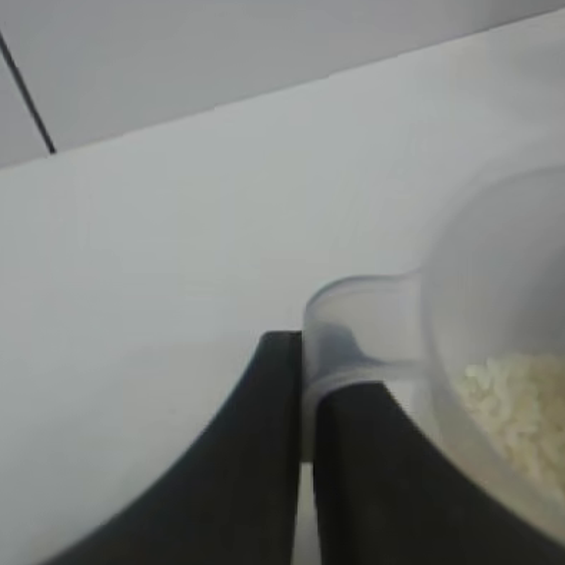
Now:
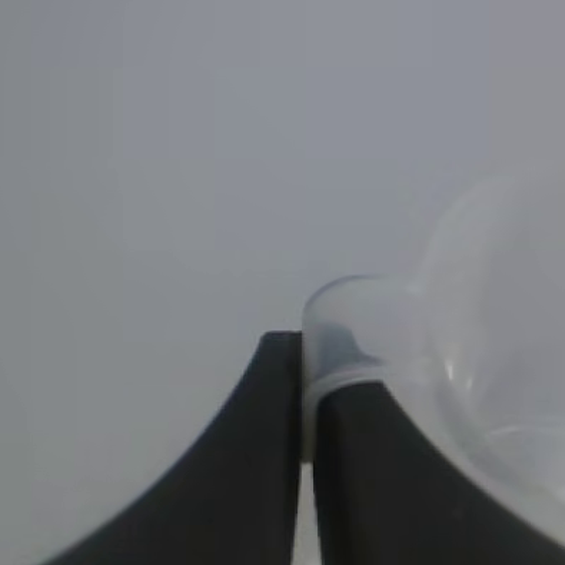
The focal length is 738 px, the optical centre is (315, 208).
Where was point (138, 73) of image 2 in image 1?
out of view
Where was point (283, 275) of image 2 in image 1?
out of view
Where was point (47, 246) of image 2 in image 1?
out of view
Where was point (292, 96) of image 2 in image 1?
out of view
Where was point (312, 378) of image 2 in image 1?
on the gripper
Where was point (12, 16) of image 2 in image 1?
out of view
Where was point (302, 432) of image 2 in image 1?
on the gripper
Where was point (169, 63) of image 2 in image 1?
out of view
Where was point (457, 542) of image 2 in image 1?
on the gripper
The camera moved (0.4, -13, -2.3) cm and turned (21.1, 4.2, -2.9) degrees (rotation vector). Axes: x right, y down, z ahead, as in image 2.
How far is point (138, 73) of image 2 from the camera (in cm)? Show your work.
Same point in image 1: out of view, so can't triangulate
Estimated depth ~ 30.8 cm
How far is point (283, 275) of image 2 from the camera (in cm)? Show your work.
Same point in image 1: out of view, so can't triangulate
Estimated depth ~ 35.7 cm
